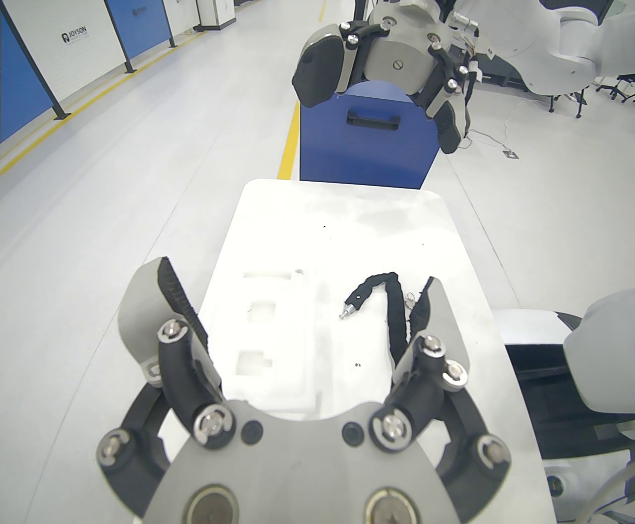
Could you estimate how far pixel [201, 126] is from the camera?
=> It's about 2.16 m away.
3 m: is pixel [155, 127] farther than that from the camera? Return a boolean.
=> False
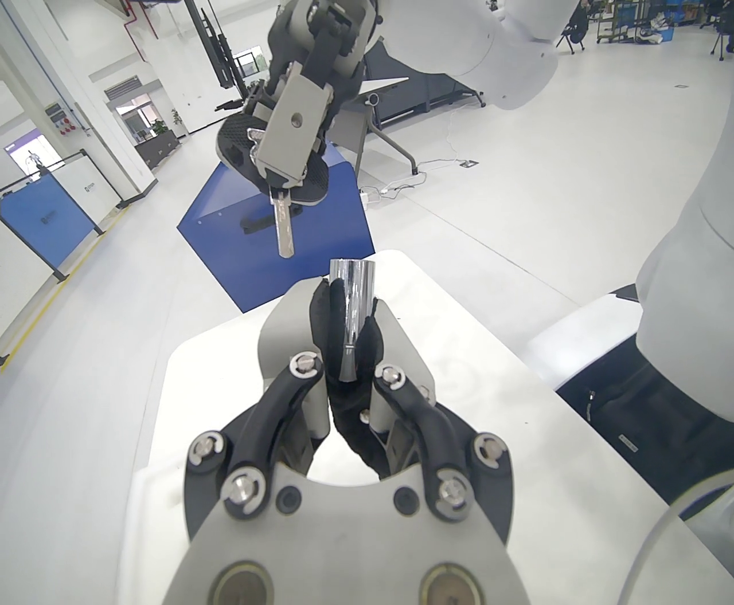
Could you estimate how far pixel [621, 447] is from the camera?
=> It's about 0.53 m away.
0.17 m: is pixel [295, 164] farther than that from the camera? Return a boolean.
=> False
